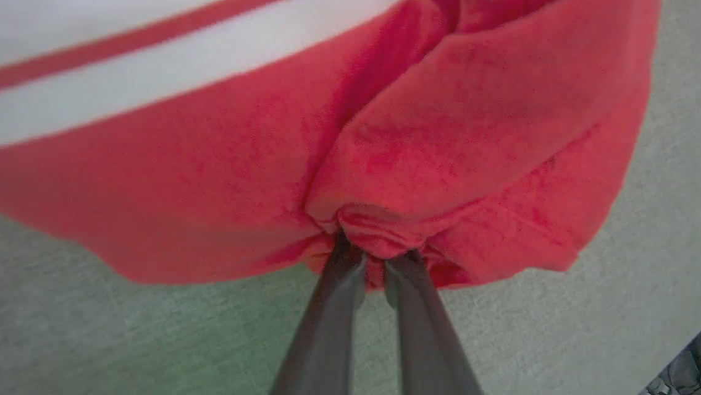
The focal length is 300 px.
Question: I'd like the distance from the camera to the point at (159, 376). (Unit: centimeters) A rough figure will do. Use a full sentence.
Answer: The point at (159, 376) sits 9 centimeters from the camera.

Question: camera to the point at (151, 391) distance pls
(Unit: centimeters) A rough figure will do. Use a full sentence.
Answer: From where the picture was taken, the point at (151, 391) is about 9 centimeters away.

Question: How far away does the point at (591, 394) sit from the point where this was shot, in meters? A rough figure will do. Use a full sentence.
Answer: Seen from the camera, the point at (591, 394) lies at a depth of 0.13 meters.

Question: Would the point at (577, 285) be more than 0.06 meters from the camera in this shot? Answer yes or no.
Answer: Yes

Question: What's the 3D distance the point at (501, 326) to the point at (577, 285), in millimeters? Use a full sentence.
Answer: distance from the point at (501, 326) to the point at (577, 285) is roughly 43 millimeters

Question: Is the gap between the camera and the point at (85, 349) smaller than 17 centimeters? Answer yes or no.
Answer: Yes

